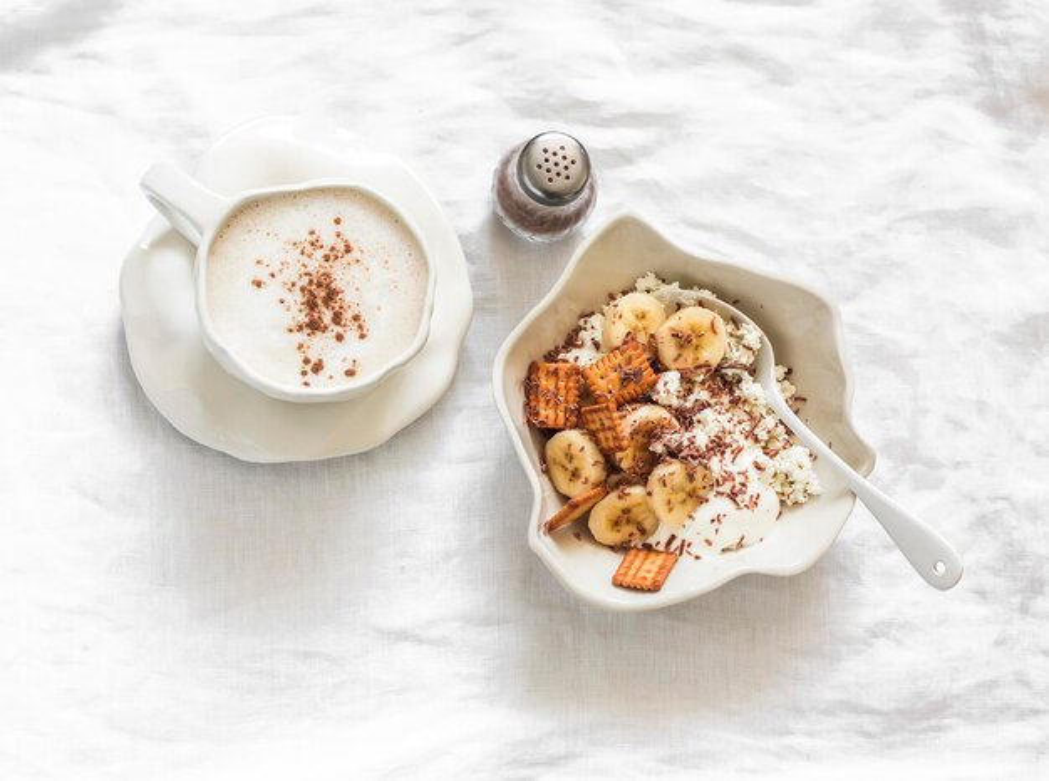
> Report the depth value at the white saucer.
Roughly 825 mm from the viewpoint.
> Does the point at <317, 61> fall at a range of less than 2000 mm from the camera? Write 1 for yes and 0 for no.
1
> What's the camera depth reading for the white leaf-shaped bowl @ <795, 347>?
I'd estimate 852 mm.
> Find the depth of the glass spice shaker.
Roughly 830 mm.
